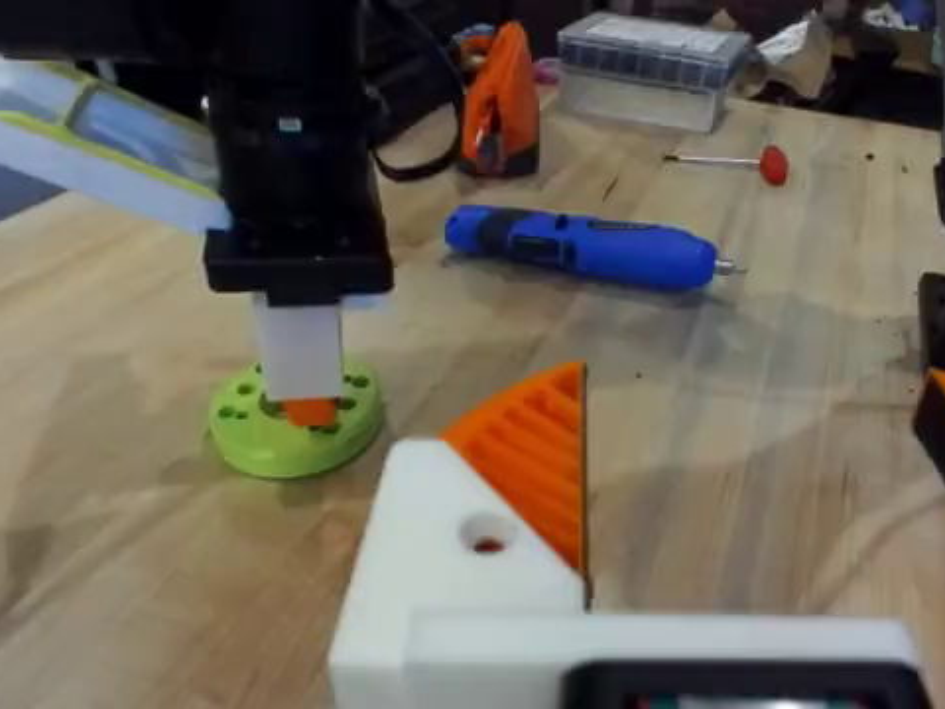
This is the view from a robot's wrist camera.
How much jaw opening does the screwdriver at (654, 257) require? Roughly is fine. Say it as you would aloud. four centimetres
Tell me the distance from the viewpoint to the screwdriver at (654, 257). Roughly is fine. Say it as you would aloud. fifty-one centimetres
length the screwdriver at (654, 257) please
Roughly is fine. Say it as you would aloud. twenty-four centimetres
